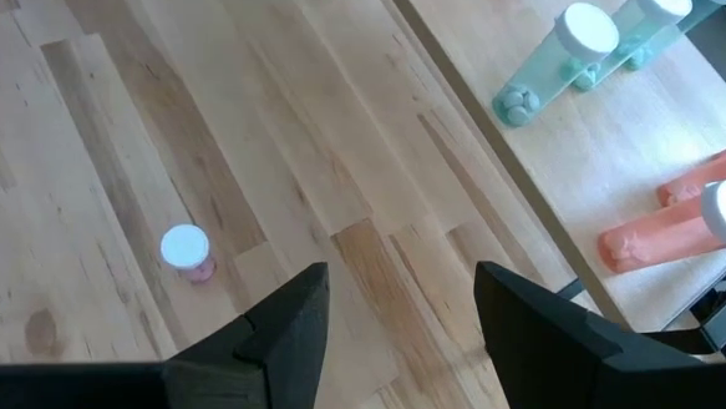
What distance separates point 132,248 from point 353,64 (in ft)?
0.83

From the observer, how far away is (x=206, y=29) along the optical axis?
370 millimetres

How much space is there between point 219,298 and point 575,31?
26.9cm

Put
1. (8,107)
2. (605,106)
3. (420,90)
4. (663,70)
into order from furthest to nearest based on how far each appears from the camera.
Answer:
1. (420,90)
2. (8,107)
3. (663,70)
4. (605,106)

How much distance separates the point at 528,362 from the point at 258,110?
32.3 centimetres

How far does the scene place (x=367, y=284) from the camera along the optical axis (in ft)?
1.05

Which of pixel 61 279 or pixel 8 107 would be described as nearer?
pixel 61 279

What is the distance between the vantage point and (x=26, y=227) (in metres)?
0.28

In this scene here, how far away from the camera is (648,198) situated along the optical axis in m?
0.22

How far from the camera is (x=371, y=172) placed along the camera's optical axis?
0.36m

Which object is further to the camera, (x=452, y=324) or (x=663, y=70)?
(x=452, y=324)

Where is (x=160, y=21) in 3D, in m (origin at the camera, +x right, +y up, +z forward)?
(-0.181, 0.163, 0.362)

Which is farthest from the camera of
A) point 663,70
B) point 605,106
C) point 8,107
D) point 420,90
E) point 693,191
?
point 420,90

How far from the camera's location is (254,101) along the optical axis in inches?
13.98

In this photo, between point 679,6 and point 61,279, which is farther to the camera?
point 61,279

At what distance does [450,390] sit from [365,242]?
133 mm

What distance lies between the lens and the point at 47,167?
0.972ft

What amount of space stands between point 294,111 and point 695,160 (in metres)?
0.30

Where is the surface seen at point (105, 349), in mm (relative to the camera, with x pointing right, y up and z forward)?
(-169, -95, 265)

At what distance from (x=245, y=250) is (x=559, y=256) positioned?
28.3cm

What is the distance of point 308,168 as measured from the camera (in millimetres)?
345

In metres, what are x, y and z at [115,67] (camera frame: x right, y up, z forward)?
(-0.205, 0.113, 0.336)

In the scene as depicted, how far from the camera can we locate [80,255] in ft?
0.92
